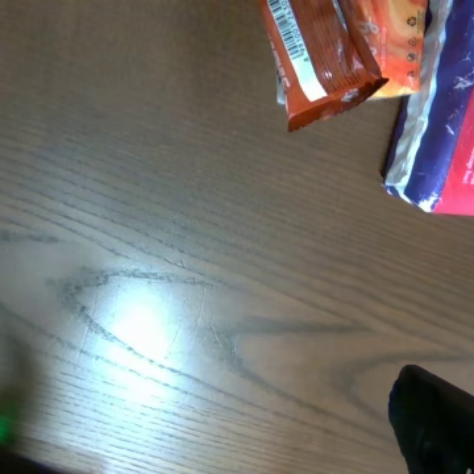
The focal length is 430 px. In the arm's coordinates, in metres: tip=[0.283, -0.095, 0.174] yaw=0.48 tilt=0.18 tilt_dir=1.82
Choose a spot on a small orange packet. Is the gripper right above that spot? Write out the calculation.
Small orange packet: pixel (329, 70)
Spot straight below the gripper: (171, 209)
Offset right in the picture: about 0.074 m
Offset up in the picture: about 0.080 m
Picture right, in the arm's axes = (cos(yaw), sin(yaw)) = (cos(0.48), sin(0.48)) = (0.887, 0.462)
Picture up, in the arm's axes = (-sin(yaw), cos(yaw)) = (-0.462, 0.887)
Move = offset right * picture right + offset up * picture up = 0.074 * (0.887, 0.462) + 0.080 * (-0.462, 0.887) = (0.029, 0.105) m
Target = tip + move = (0.283, -0.095) + (0.029, 0.105) = (0.312, 0.010) m
Distance to move = sqrt(0.029^2 + 0.105^2) = 0.109 m
Lined up (within 0.02 m)? 0.109 >= 0.02, so no
